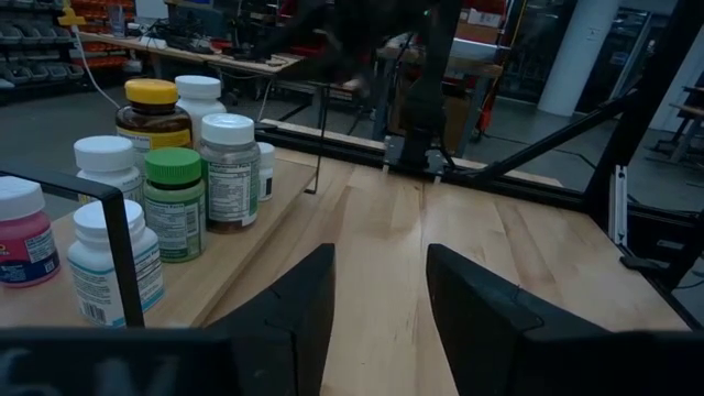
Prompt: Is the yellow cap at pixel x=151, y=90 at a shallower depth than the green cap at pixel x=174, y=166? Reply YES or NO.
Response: NO.

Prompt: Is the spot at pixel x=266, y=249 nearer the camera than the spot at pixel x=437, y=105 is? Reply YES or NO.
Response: YES.

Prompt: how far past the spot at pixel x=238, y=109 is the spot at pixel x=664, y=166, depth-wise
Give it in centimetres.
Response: My estimate is 65.8 cm.

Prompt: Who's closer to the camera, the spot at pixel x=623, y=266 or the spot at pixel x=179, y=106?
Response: The spot at pixel x=179, y=106 is nearer.

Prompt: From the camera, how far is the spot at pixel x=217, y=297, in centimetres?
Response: 31.4 cm or so.

